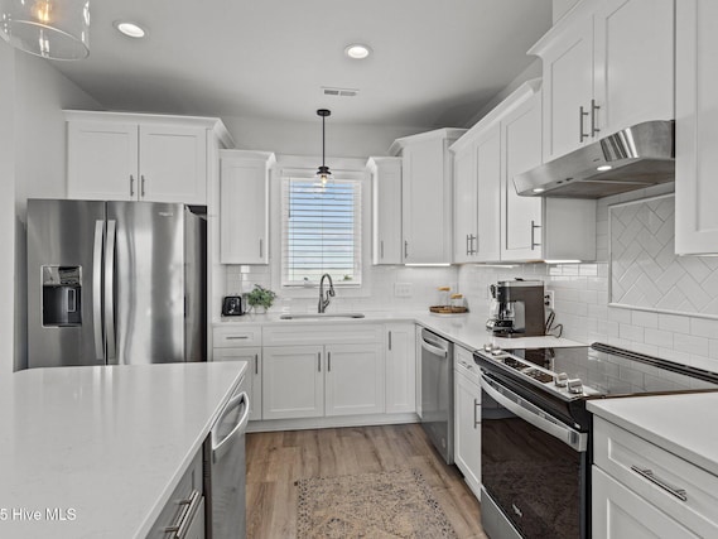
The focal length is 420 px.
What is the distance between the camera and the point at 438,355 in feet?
9.18

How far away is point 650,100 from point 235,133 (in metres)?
3.40

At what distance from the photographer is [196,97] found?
3.45 metres

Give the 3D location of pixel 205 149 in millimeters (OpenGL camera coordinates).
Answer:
(-1197, 933, -3262)

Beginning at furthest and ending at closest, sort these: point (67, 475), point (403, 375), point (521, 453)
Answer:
point (403, 375) → point (521, 453) → point (67, 475)

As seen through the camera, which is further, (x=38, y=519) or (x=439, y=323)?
(x=439, y=323)

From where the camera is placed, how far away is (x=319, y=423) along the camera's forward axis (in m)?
3.45

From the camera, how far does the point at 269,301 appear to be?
3726 mm

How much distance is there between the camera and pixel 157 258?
275 cm

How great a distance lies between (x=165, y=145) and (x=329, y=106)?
4.47 feet

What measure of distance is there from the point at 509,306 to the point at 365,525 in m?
1.46

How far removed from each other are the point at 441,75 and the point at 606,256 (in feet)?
5.75

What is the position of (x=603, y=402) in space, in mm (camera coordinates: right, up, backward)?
(761, -412, -1283)

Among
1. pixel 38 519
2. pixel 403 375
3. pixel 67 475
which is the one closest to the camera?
pixel 38 519

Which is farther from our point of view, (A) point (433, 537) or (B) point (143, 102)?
(B) point (143, 102)

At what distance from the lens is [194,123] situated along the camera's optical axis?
323cm

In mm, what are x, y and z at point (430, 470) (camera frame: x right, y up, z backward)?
(468, -1303, -2697)

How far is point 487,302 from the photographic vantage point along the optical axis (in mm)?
3347

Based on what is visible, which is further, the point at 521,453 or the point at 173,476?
the point at 521,453

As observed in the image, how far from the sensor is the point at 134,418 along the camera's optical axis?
1118mm

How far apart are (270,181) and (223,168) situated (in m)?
0.49

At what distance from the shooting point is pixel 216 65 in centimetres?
290

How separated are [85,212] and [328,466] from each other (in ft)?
7.43
